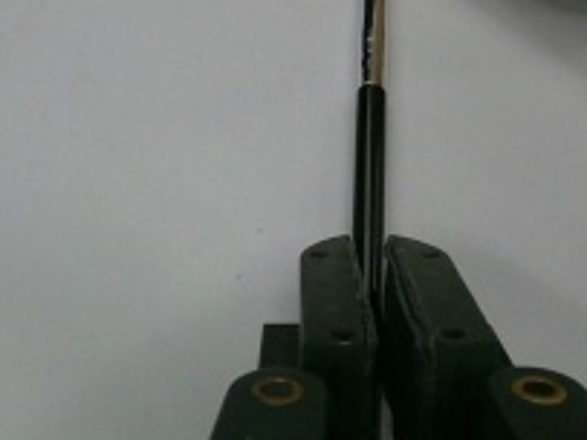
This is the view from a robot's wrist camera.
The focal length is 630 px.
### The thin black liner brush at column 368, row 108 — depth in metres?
0.127 metres.

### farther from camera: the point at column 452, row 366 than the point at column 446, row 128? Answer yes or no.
No.

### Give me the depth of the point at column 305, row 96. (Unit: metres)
0.131 metres.

